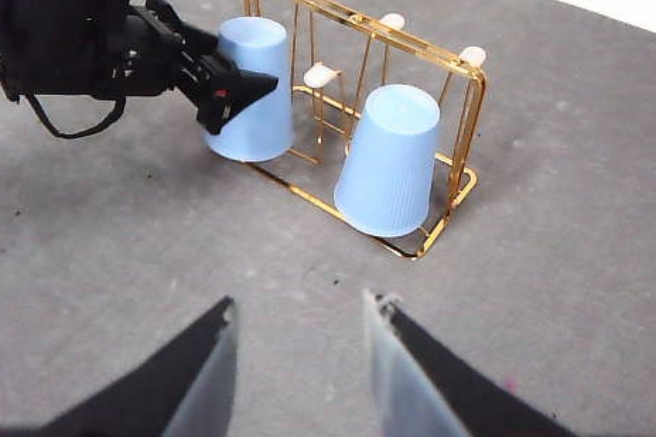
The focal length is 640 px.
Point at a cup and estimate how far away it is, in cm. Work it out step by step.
Position in the image: (381, 194)
Edge pixels: (369, 234), (419, 90)
Span in the image = sqrt((419 - 369)^2 + (234 - 90)^2) = 152 px
Real span ≈ 12.5 cm
Depth = focal length * real span / span in the image = 640 * 12.5 / 152 = 52.6 cm
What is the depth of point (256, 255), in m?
0.56
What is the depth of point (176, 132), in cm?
65.1
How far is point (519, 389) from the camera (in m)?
0.48
